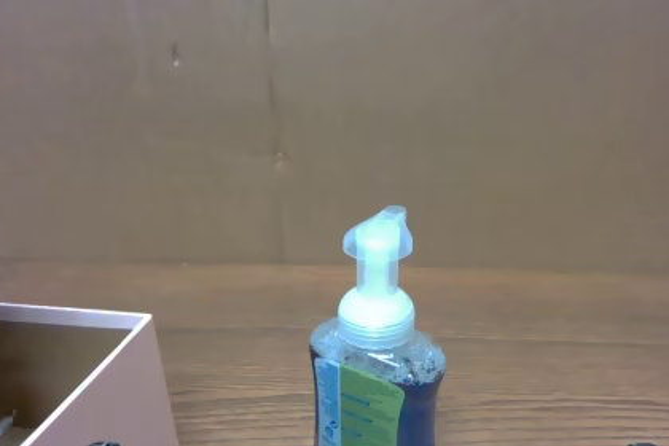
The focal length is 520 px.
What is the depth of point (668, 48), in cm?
52.1
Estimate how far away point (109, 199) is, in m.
0.61
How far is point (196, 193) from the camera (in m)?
0.60
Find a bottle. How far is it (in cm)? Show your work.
Location: (378, 360)
Endpoints: (311, 356), (443, 356)
Size in the image = 443 - 311 = 132 px
Real size ≈ 7.5 cm
Distance from the camera = focal length × real size / size in the image = 520 × 7.5 / 132 = 29.5 cm
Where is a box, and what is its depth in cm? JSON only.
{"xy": [56, 365], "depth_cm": 33.3}
